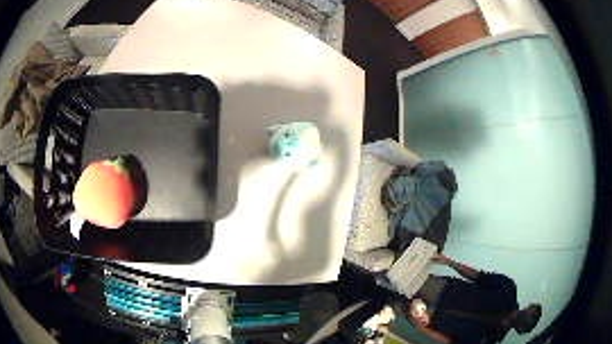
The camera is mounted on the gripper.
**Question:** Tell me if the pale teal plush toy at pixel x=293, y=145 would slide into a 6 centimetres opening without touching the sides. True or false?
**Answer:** false

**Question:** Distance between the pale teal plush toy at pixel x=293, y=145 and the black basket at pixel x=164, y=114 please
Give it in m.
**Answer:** ~0.294 metres

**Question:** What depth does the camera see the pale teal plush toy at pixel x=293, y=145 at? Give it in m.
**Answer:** ~0.351 metres

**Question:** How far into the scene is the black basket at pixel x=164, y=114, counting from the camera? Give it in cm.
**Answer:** ~30.9 centimetres

